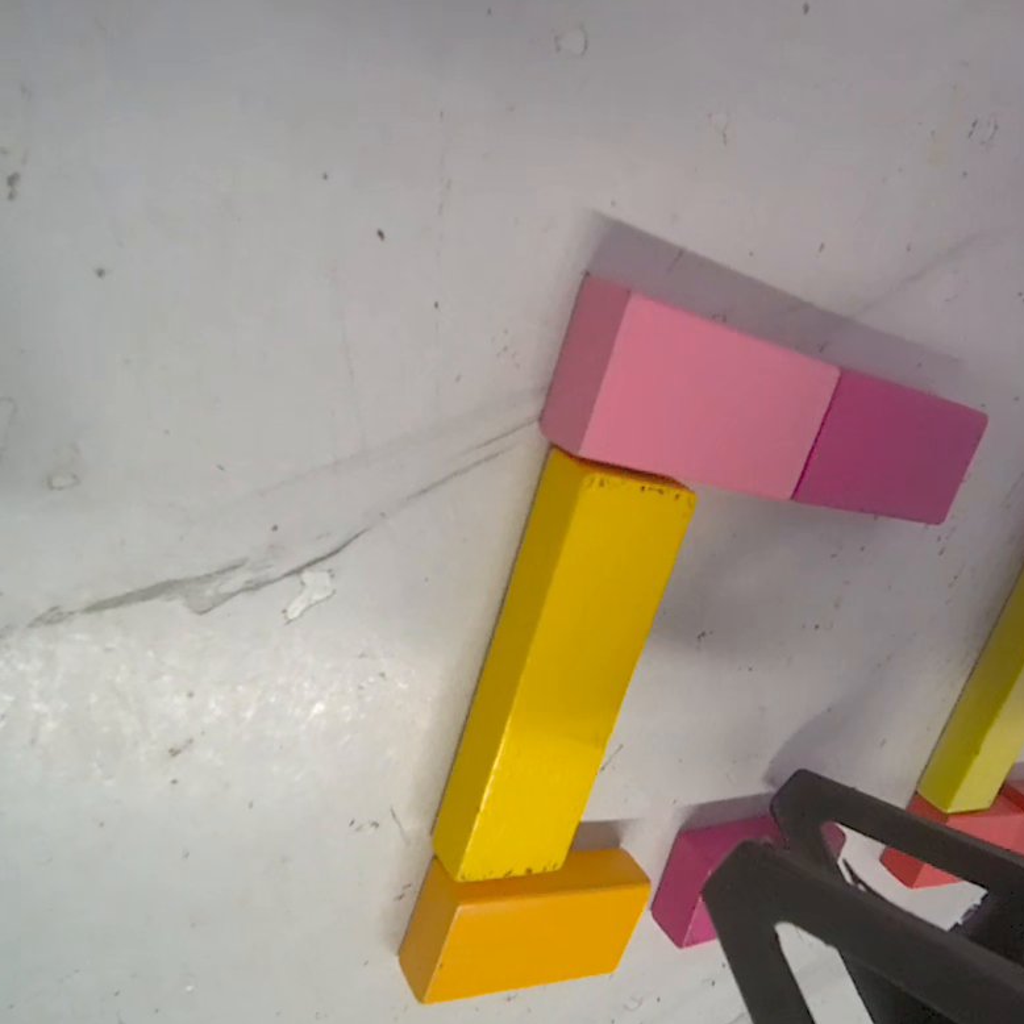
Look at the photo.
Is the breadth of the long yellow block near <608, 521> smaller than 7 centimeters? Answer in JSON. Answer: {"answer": true}
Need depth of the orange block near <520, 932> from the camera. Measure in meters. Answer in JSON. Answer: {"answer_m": 0.212}
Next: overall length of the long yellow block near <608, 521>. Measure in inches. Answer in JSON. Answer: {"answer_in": 3.5}
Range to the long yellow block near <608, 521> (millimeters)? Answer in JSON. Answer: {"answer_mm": 173}
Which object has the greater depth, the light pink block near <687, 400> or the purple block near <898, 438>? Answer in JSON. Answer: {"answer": "purple block"}
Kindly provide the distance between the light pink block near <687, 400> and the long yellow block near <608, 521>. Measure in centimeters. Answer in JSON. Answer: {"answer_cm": 2.6}
